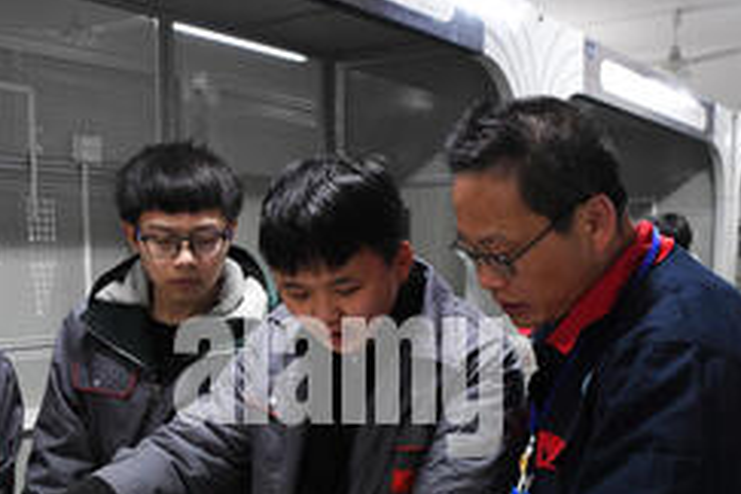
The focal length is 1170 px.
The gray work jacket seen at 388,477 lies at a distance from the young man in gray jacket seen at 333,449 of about 12 centimeters.
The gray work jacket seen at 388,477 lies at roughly 156 centimeters from the camera.
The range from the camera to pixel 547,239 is 135 centimeters.
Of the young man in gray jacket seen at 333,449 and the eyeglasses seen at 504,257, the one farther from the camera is the young man in gray jacket.
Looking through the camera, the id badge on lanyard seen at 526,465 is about 145 centimeters away.
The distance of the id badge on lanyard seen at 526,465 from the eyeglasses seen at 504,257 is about 26 centimeters.
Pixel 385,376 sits 156 centimeters from the camera.
